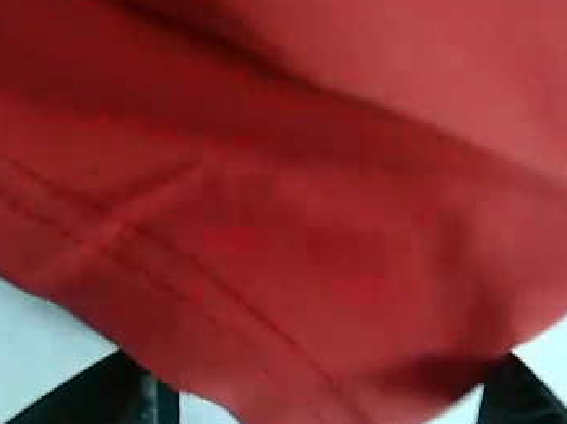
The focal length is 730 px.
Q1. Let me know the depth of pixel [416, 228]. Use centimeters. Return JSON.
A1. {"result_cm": 11.6}

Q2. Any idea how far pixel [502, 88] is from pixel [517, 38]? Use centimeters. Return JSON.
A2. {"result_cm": 0.7}

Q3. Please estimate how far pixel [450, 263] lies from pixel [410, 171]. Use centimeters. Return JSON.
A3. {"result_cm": 1.6}

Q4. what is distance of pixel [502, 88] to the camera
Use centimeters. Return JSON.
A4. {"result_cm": 11.0}

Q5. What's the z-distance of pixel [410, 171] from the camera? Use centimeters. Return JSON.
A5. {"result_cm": 11.4}

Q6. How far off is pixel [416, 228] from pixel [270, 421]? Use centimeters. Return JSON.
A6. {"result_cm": 4.0}

